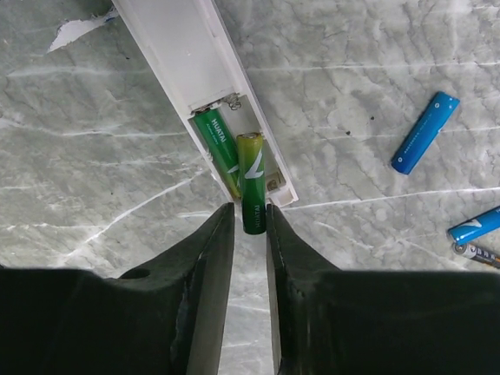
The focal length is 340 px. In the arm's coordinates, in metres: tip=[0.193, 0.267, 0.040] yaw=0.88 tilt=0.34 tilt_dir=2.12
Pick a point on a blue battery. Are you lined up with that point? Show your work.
Blue battery: at (441, 106)
Going straight down, the gripper lands at: (245, 207)
Gap right in the picture: about 0.092 m
Gap up in the picture: about 0.035 m
Picture right, in the arm's axes = (cos(yaw), sin(yaw)) = (cos(0.88), sin(0.88)) = (0.637, 0.771)
Picture up, in the arm's axes = (-sin(yaw), cos(yaw)) = (-0.771, 0.637)
Move = gap right * picture right + gap up * picture up = 0.092 * (0.637, 0.771) + 0.035 * (-0.771, 0.637) = (0.032, 0.093) m
New position = tip + move = (0.193, 0.267) + (0.032, 0.093) = (0.225, 0.360) m
Distance to move = sqrt(0.032^2 + 0.093^2) = 0.098 m
Lined up (within 0.02 m)? 0.098 >= 0.02, so no
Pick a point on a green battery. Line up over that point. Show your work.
Green battery: at (248, 142)
Going straight down, the gripper lands at: (245, 207)
Gap right in the picture: about 0.002 m
Gap up in the picture: about 0.032 m
Picture right, in the arm's axes = (cos(yaw), sin(yaw)) = (cos(0.88), sin(0.88)) = (0.637, 0.771)
Picture up, in the arm's axes = (-sin(yaw), cos(yaw)) = (-0.771, 0.637)
Move = gap right * picture right + gap up * picture up = 0.002 * (0.637, 0.771) + 0.032 * (-0.771, 0.637) = (-0.023, 0.022) m
New position = tip + move = (0.193, 0.267) + (-0.023, 0.022) = (0.170, 0.289) m
Distance to move = sqrt((-0.023)^2 + 0.022^2) = 0.032 m
Lined up before moving (within 0.02 m)? 0.032 >= 0.02, so no
